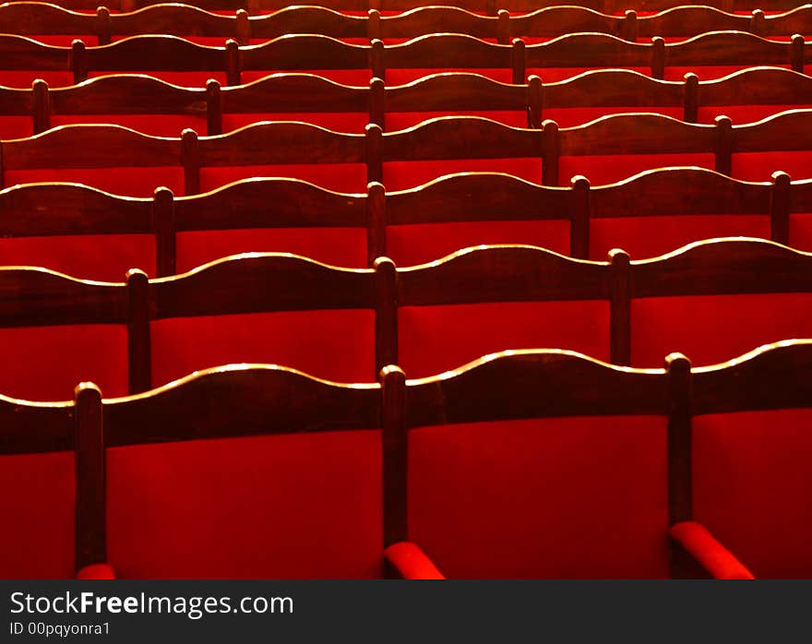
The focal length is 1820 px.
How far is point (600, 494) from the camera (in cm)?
316.8
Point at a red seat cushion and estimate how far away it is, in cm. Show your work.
Pixel: (247, 508)
Edges: (107, 512), (380, 503)
Apparent size = √((380 − 107)² + (512 − 503)²) = 273 px
Physical size ≈ 45.5 cm
Depth = focal length × physical size ÷ apparent size = 1820 × 45.5 ÷ 273 = 303.3 cm
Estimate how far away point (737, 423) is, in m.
3.207
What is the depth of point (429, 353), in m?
3.773
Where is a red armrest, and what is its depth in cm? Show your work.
Pixel: (709, 551)
Edges: (674, 524), (751, 578)
Apparent size = √((751 − 674)² + (578 − 524)²) = 94 px
Physical size ≈ 16.0 cm
Depth = focal length × physical size ÷ apparent size = 1820 × 16.0 ÷ 94 = 309.8 cm
